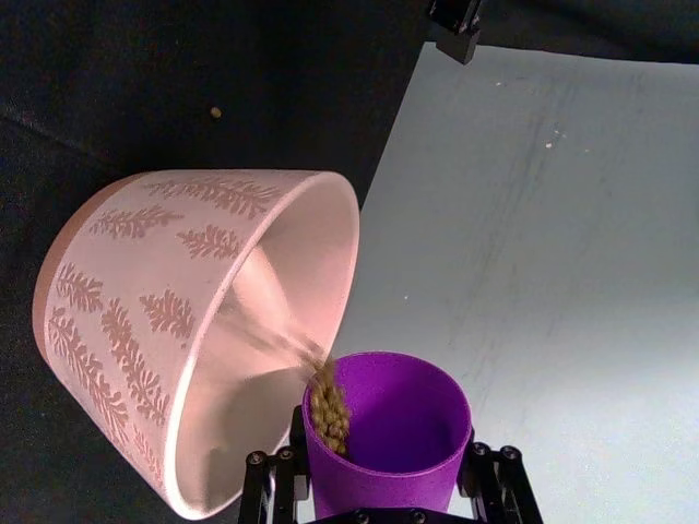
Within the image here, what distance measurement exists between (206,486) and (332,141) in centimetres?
25.8

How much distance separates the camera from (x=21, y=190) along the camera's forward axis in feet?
0.433

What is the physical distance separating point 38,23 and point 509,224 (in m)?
0.697

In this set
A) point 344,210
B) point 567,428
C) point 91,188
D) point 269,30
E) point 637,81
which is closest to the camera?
point 91,188

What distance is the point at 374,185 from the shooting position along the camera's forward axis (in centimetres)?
78.5

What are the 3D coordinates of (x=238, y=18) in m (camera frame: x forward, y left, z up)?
(0.194, 0.050, 0.111)

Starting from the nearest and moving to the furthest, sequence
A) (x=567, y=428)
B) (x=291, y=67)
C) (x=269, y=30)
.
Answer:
(x=269, y=30) → (x=291, y=67) → (x=567, y=428)

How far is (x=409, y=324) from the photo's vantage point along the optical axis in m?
0.736

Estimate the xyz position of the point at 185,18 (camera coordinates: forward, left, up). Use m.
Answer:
(0.166, 0.064, 0.095)

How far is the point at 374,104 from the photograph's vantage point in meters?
0.397

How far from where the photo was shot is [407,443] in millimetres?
163

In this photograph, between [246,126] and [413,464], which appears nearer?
[413,464]

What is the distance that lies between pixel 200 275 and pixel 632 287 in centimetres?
73.5

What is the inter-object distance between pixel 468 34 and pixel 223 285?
16.6cm

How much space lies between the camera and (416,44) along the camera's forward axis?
457 mm

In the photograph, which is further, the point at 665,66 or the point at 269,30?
the point at 665,66

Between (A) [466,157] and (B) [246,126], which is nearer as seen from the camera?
(B) [246,126]

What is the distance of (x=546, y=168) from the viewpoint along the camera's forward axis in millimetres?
718

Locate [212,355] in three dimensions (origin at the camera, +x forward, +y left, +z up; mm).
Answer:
(221, 70, -48)

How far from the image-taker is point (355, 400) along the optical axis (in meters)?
0.163

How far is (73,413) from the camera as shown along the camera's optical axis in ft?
0.605

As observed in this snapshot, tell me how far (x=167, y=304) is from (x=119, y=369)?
25 millimetres

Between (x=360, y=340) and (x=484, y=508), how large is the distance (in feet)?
2.075
